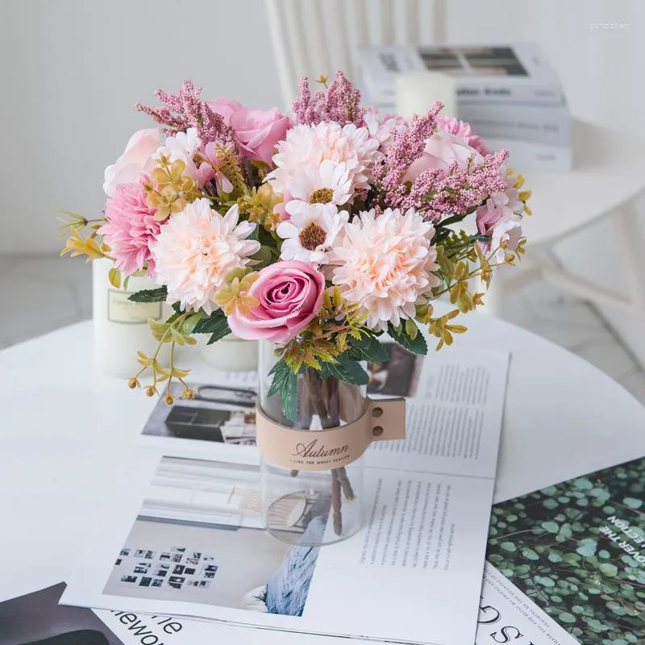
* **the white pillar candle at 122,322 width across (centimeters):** 6.4
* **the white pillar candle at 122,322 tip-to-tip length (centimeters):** 9.7
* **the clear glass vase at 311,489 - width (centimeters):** 7.3
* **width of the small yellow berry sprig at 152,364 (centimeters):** 3.5
